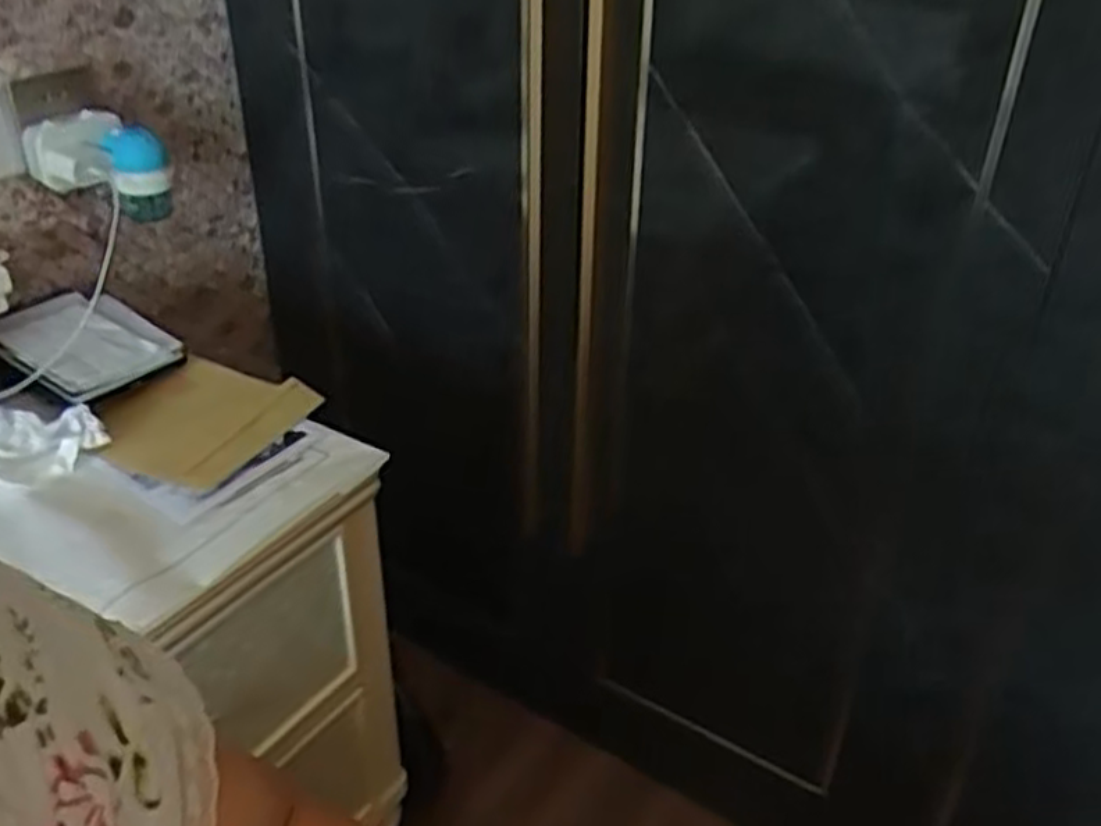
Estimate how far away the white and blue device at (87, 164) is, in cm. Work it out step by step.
Endpoints: (22, 131), (172, 185)
Physical size ≈ 15.1 cm
Size in the image = √((172 - 22)² + (185 - 131)²) = 159 px
Focal length ≈ 1020 px
Depth = focal length × physical size / size in the image = 1020 × 15.1 / 159 = 96.9 cm
